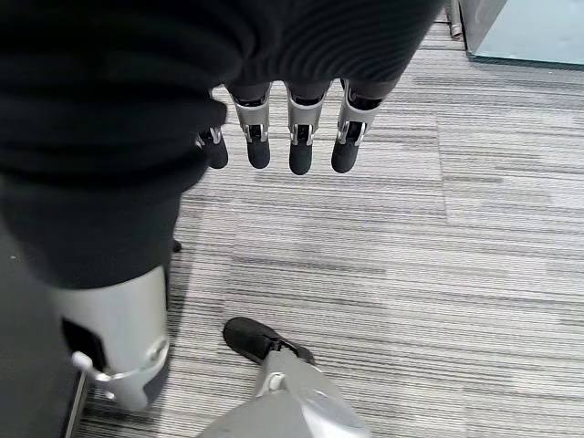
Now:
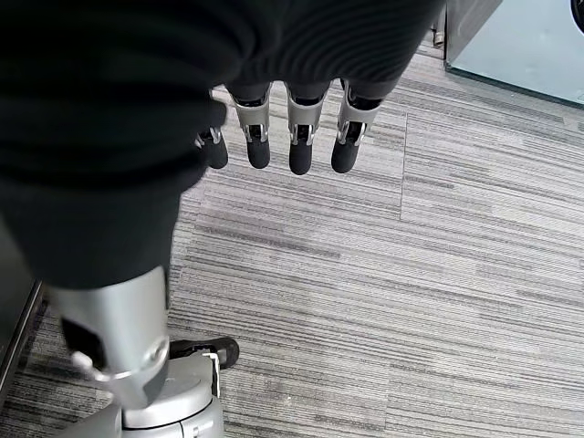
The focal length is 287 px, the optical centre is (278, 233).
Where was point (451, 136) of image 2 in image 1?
[488, 127]
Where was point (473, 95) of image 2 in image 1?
[505, 80]
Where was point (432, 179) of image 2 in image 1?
[475, 175]
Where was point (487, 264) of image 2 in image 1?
[559, 261]
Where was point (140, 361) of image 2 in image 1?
on the gripper
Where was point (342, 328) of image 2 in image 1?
[401, 352]
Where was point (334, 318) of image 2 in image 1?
[390, 340]
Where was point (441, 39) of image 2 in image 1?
[458, 31]
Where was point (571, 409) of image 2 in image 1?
out of view
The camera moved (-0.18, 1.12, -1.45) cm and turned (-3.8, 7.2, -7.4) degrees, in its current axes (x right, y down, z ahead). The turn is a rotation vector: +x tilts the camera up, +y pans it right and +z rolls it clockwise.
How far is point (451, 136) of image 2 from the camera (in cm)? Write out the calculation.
Match in image 1: (488, 127)
Lens distortion: small
With the camera's turn undone = (488, 127) rotated by (3.8, -7.2, 7.4) degrees = (453, 139)
Parallax in y = 139 - 136 = 3 px, too small to triangulate
Depth by eye ~ 71.2 cm
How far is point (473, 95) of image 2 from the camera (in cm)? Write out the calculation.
Match in image 1: (505, 80)
Lens distortion: small
With the camera's turn undone = (505, 80) rotated by (3.8, -7.2, 7.4) degrees = (475, 97)
Parallax in x = 475 - 473 = 2 px, too small to triangulate
Depth by eye ~ 75.3 cm
